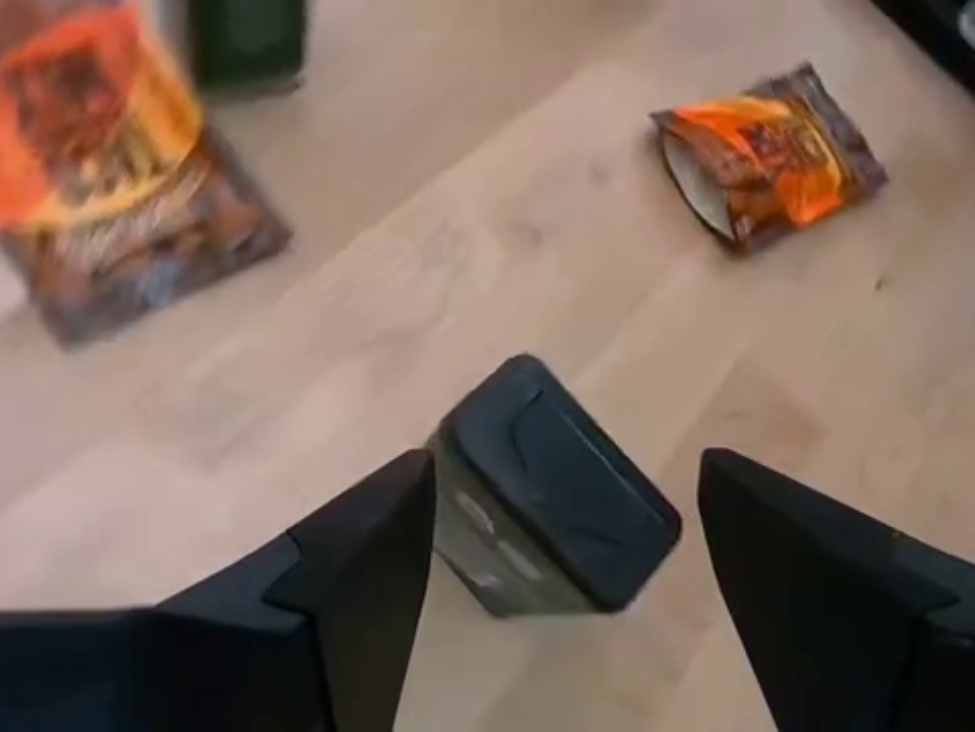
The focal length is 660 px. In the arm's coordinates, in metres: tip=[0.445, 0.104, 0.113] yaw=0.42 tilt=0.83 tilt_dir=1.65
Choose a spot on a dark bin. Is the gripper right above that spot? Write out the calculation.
Dark bin: pixel (557, 535)
Spot straight below the gripper: (407, 573)
Gap right in the picture ≈ 0.014 m
Gap up in the picture ≈ -0.001 m
Picture right, in the arm's axes = (cos(yaw), sin(yaw)) = (cos(0.42), sin(0.42)) = (0.913, 0.408)
Picture up, in the arm's axes = (-sin(yaw), cos(yaw)) = (-0.408, 0.913)
Move = gap right × picture right + gap up × picture up = 0.014 × (0.913, 0.408) + (-0.001) × (-0.408, 0.913) = (0.013, 0.005) m
Goal = tip + move = (0.445, 0.104) + (0.013, 0.005) = (0.458, 0.109) m
Distance to move = √(0.013² + 0.005²) = 0.014 m
Lined up (within 0.02 m)? 0.014 < 0.02, so yes
